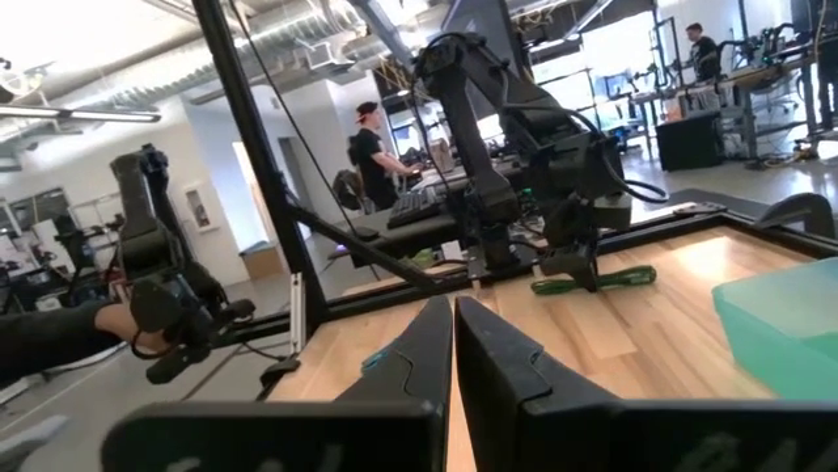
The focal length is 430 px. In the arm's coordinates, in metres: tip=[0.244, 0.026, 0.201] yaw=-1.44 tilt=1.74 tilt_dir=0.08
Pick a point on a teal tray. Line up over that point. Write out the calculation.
Teal tray: pixel (778, 306)
Going straight down, the gripper lands: below the image
Error right in the image ≈ 0.275 m
Error up in the image ≈ 0.249 m
Image right, in the arm's axes = (cos(yaw), sin(yaw)) = (cos(-1.44), sin(-1.44)) = (0.130, -0.991)
Image up, in the arm's axes = (-sin(yaw), cos(yaw)) = (0.991, 0.130)
Move = error right · image right + error up · image up = 0.275 · (0.130, -0.991) + 0.249 · (0.991, 0.130) = (0.283, -0.240) m
New position = tip + move = (0.244, 0.026) + (0.283, -0.240) = (0.527, -0.214) m
Length of the move = √(0.283² + (-0.240)²) = 0.371 m
Lined up before the move (within 0.02 m)? 0.371 ≥ 0.02, so no
